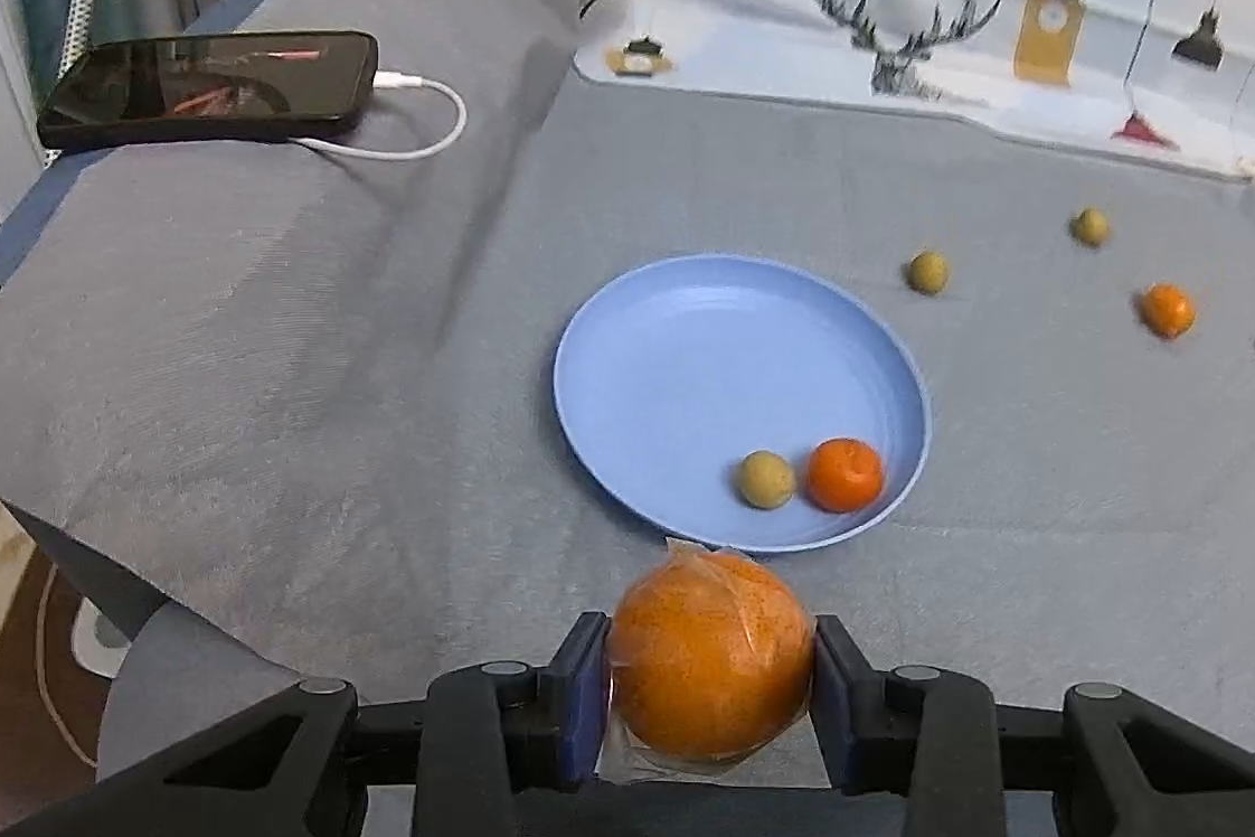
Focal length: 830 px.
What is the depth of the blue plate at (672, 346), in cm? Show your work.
Physical size ≈ 19.8 cm
Opposite edges: (552, 371), (931, 436)
Size in pixels = √((931 − 552)² + (436 − 371)²) = 385 px
Depth = focal length × physical size / size in pixels = 830 × 19.8 / 385 = 42.7 cm
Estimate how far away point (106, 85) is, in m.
0.280
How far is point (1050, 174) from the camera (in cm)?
63.8
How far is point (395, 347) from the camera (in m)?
0.360
